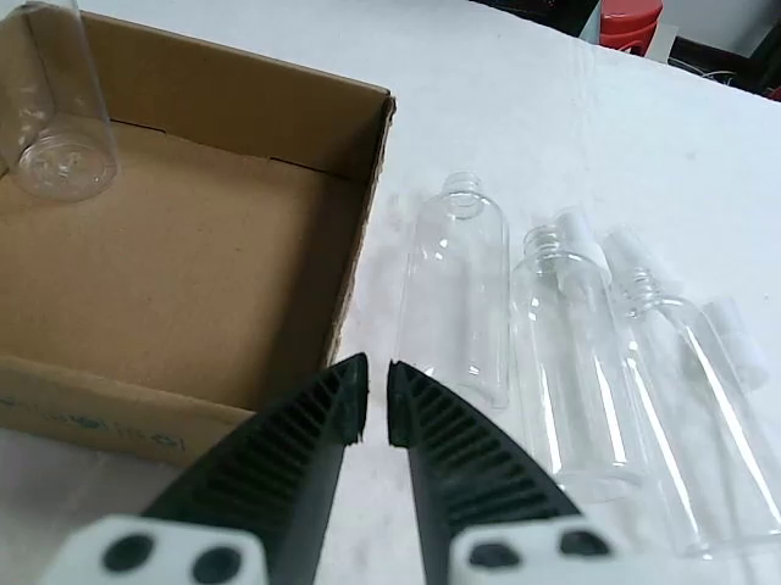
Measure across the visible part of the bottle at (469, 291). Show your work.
Physical size ≈ 4.7 cm
Edges: (404, 291), (508, 291)
Size in pixels = 508 − 404 = 104 px
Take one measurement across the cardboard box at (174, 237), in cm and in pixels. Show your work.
Physical size ≈ 15.4 cm
Edges: (124, 450), (220, 46)
Size in pixels = √((220 − 124)² + (450 − 46)²) = 415 px
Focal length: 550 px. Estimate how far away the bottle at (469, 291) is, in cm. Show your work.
Depth = focal length × physical size ÷ size in pixels = 550 × 4.7 ÷ 104 = 24.9 cm
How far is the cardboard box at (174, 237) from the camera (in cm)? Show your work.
Depth = focal length × physical size ÷ size in pixels = 550 × 15.4 ÷ 415 = 20.4 cm
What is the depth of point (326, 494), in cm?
11.0
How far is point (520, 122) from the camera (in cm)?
32.3
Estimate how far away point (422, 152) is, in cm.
29.4
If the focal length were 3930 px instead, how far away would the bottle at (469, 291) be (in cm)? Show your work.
Depth = focal length × physical size ÷ size in pixels = 3930 × 4.7 ÷ 104 = 177.6 cm
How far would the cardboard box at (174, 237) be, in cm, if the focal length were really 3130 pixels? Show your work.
Depth = focal length × physical size ÷ size in pixels = 3130 × 15.4 ÷ 415 = 116.1 cm
